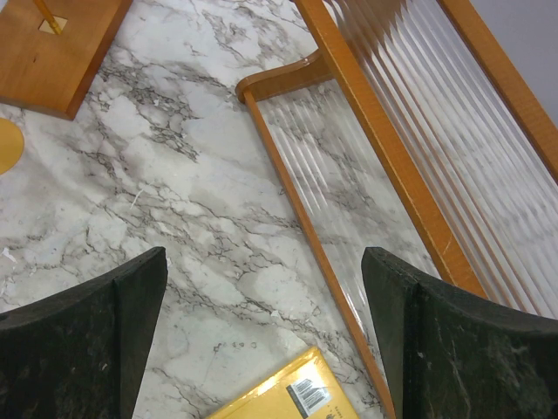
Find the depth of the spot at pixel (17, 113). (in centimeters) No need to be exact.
roughly 38 cm
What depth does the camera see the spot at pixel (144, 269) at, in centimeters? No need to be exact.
roughly 12 cm
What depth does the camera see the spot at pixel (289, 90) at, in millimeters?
roughly 426 mm
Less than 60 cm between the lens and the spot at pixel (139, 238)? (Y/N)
Y
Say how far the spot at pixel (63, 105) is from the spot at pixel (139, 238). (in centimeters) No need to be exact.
roughly 17 cm
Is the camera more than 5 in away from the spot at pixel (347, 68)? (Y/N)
Y
